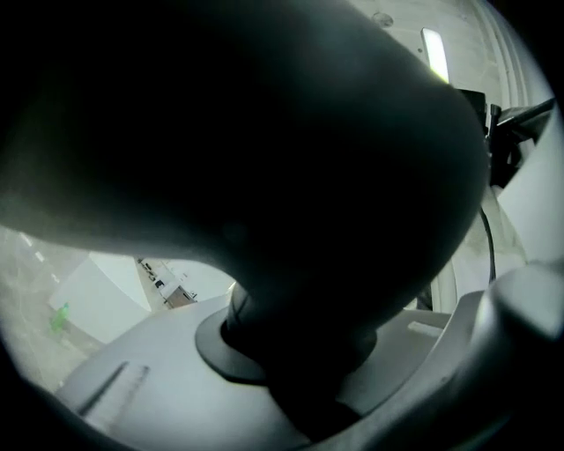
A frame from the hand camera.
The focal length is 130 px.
Tell me how far into the scene pixel (213, 288) sits, measured from the camera.
Answer: Pixel (213, 288) lies at roughly 3.7 m from the camera.
